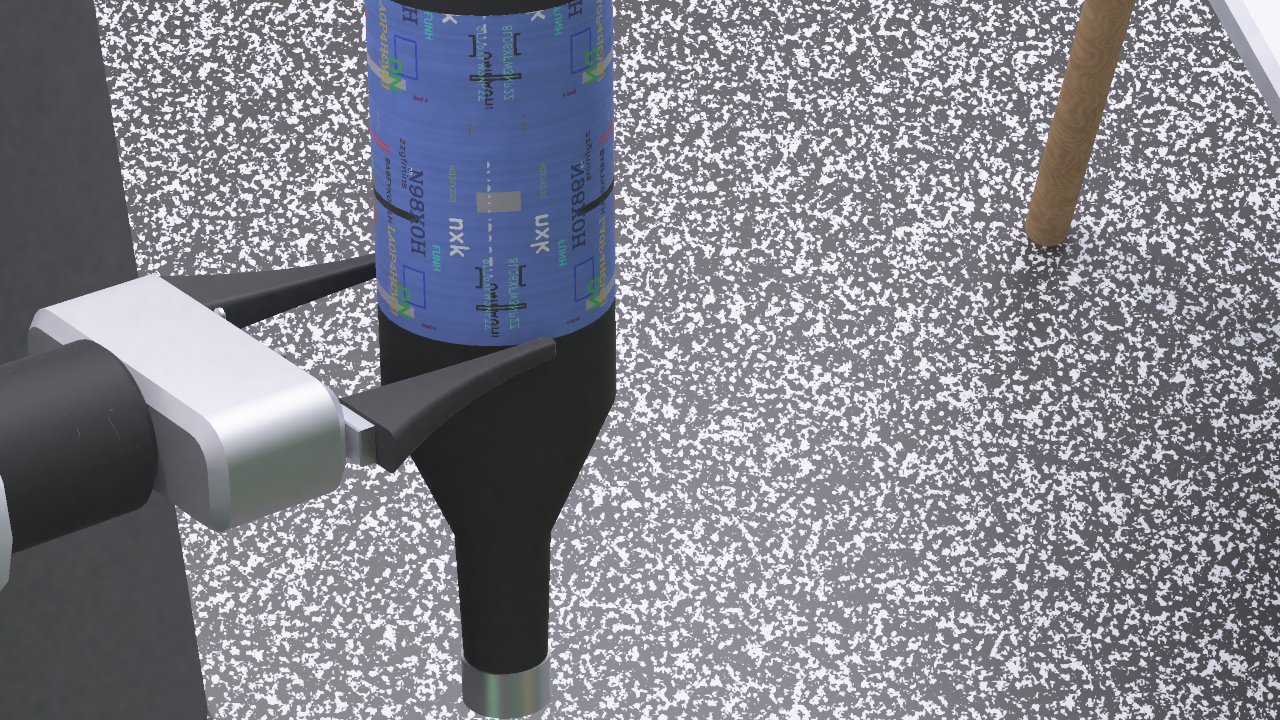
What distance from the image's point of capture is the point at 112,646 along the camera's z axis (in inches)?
69.57

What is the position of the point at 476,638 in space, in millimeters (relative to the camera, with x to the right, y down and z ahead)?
(-54, 92, 1281)

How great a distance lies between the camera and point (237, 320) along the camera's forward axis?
1224 millimetres

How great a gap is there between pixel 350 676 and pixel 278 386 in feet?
3.88

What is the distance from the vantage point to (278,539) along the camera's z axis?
92.30 inches

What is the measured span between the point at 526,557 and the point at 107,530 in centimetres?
50.3

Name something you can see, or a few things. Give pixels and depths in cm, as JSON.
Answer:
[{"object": "bottle", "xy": [496, 279], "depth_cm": 119.2}]

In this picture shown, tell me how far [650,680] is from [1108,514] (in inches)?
11.93

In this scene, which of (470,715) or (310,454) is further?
(470,715)

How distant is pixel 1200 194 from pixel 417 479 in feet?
1.76

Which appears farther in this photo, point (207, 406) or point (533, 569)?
point (533, 569)

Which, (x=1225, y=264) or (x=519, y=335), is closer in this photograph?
(x=519, y=335)

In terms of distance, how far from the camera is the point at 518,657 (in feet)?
4.21

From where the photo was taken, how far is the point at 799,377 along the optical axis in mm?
2408

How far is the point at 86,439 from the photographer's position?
3.691 ft

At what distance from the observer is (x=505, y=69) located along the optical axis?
3.806 ft

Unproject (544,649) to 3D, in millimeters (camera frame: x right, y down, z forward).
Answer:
(-32, 96, 1290)

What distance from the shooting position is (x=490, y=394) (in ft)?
3.97
